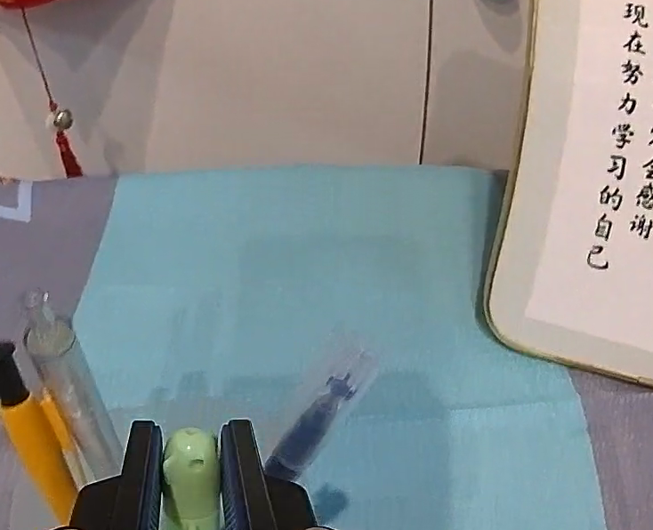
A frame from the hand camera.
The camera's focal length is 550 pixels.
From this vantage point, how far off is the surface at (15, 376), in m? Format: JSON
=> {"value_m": 0.102}
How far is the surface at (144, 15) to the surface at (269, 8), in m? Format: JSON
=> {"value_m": 0.121}
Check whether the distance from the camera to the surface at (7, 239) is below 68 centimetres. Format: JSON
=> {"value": true}
